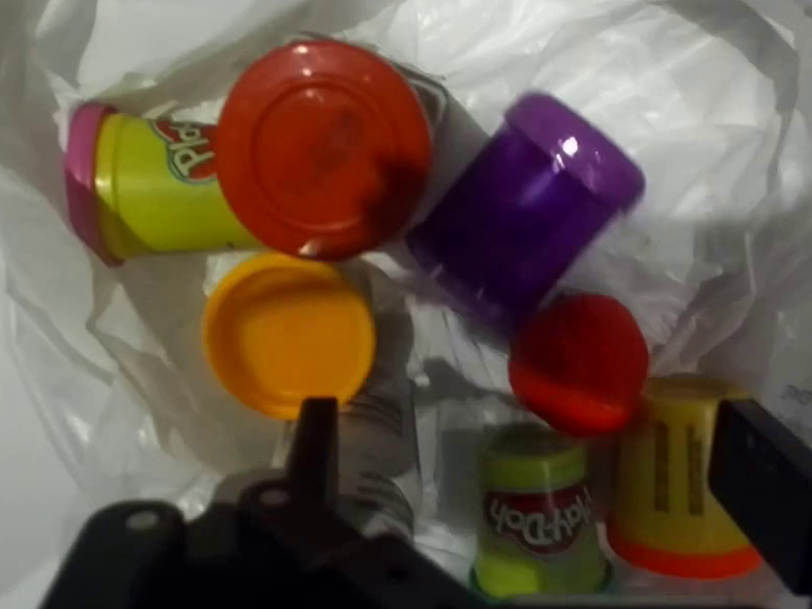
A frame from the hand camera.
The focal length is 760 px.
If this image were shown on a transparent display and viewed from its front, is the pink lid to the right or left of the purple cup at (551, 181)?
Left
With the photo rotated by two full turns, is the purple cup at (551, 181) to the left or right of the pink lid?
Right
